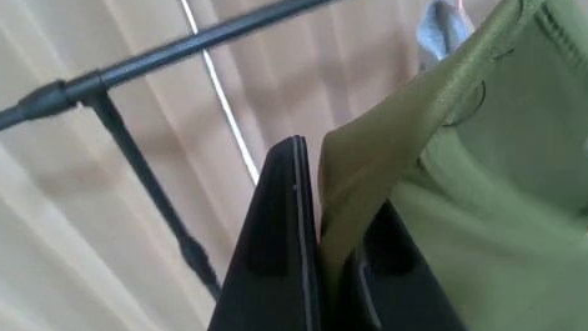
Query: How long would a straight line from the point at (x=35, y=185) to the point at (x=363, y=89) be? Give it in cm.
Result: roughly 65.5 cm
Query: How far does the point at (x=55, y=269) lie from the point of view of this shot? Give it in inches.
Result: It's about 34.1 in away.
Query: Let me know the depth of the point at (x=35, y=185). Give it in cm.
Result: I'd say 74.1 cm.
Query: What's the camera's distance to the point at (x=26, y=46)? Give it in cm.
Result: It's about 59.7 cm away.
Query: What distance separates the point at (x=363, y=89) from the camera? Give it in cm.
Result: Maybe 83.4 cm.
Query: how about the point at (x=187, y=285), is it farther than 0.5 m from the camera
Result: yes
